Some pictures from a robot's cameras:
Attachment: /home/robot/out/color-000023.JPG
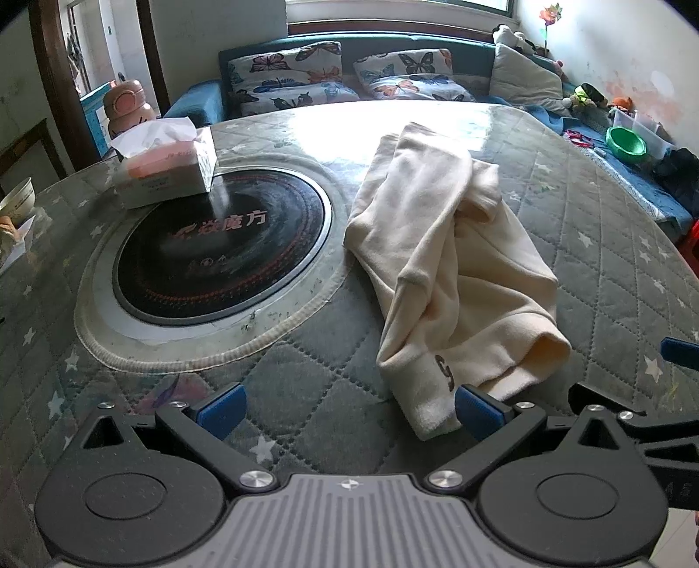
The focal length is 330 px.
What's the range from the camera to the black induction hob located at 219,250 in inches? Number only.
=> 11.0
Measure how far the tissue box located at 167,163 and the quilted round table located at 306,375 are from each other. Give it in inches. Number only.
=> 11.4
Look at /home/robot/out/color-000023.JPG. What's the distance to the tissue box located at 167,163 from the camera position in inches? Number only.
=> 11.7
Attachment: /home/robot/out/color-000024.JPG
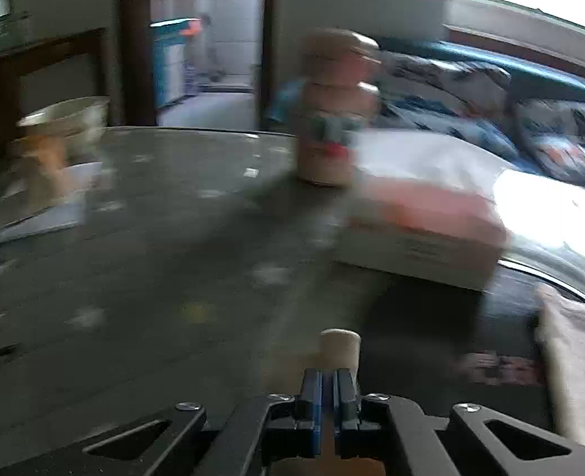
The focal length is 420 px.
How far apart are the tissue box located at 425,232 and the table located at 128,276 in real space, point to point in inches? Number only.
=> 8.3
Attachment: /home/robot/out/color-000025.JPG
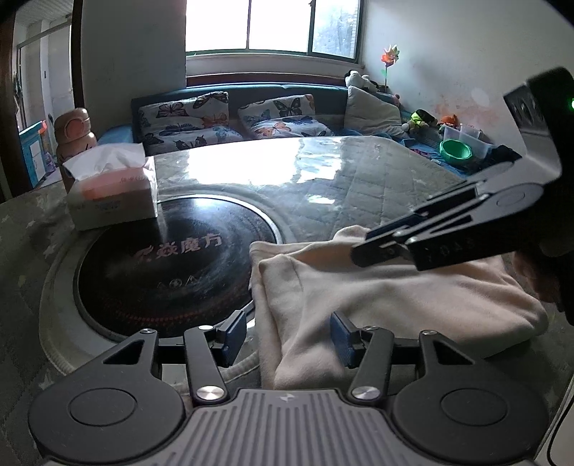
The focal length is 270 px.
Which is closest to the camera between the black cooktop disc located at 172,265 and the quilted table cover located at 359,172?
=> black cooktop disc
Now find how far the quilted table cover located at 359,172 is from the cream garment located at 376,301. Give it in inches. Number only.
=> 13.1
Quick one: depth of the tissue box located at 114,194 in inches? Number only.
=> 10.4
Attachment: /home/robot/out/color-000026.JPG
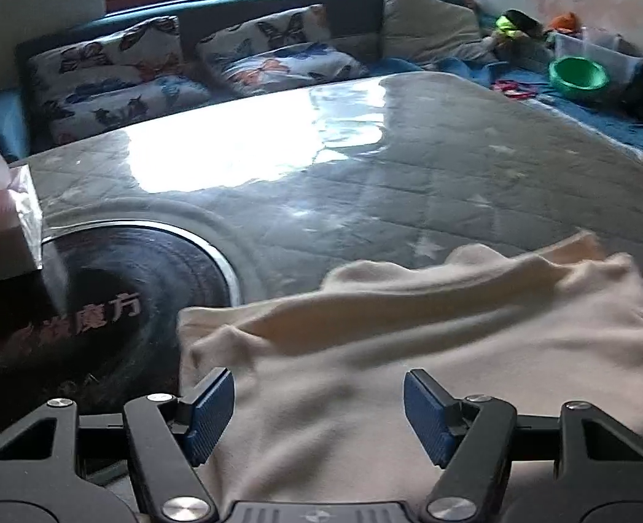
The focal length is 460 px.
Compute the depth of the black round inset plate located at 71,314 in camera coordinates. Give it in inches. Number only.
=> 10.5
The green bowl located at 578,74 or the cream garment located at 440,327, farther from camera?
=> green bowl
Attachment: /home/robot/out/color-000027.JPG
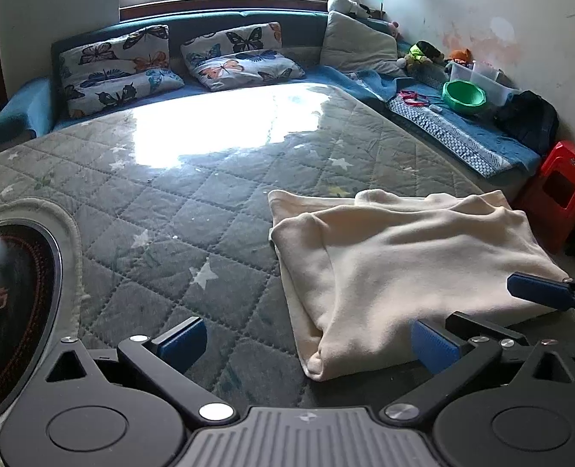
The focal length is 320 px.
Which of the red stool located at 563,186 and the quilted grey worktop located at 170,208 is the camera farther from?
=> red stool
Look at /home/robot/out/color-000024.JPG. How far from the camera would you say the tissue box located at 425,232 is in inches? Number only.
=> 10.5
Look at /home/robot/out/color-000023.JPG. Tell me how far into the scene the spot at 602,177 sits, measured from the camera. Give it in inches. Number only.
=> 14.8
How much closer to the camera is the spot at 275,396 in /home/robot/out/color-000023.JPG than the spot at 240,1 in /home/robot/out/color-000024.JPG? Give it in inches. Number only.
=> 132.5
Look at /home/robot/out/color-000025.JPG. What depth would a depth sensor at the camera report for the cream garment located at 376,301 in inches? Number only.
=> 7.1
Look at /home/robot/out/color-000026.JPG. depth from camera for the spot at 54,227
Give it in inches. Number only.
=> 13.7
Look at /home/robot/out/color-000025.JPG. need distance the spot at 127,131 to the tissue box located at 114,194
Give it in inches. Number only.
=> 53.9
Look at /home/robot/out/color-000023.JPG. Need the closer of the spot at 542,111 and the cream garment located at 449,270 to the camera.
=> cream garment located at 449,270
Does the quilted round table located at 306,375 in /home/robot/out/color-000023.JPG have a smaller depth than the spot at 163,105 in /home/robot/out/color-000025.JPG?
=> Yes.
